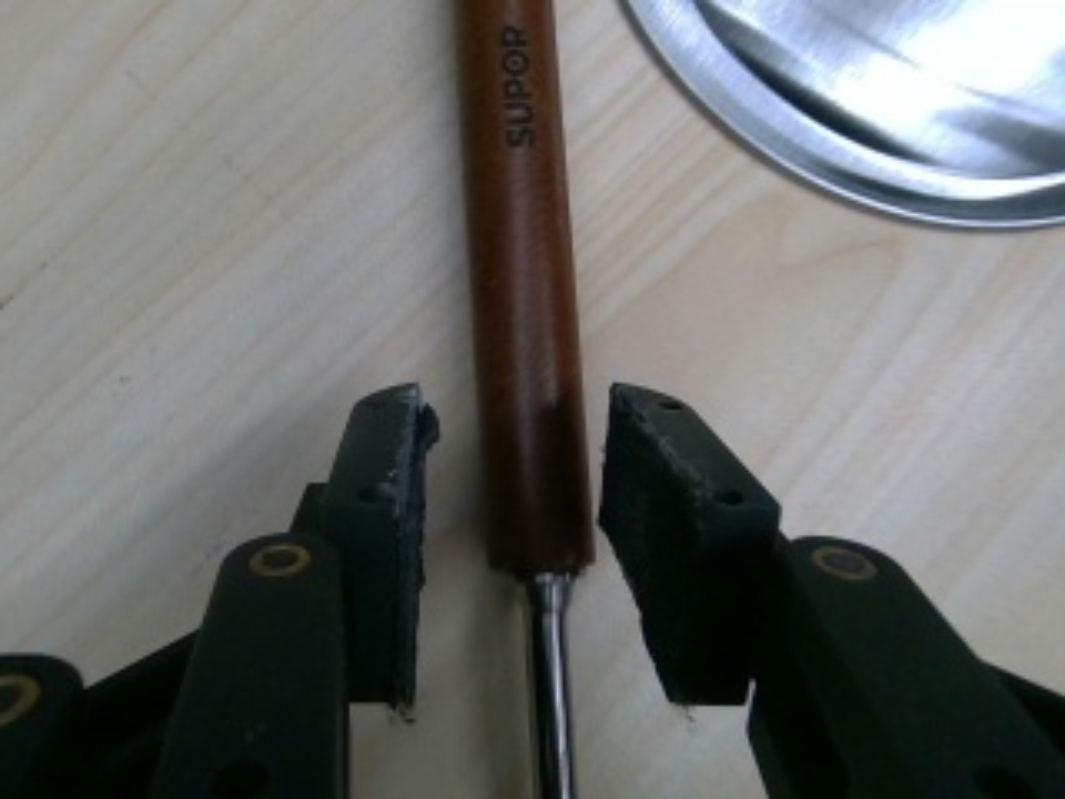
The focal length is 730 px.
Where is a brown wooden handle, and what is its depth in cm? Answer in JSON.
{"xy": [524, 251], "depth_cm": 11.8}
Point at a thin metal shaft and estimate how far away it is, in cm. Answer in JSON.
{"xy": [550, 684], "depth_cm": 9.8}
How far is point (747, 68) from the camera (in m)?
0.140
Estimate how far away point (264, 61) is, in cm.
14.0
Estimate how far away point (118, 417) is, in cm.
13.1
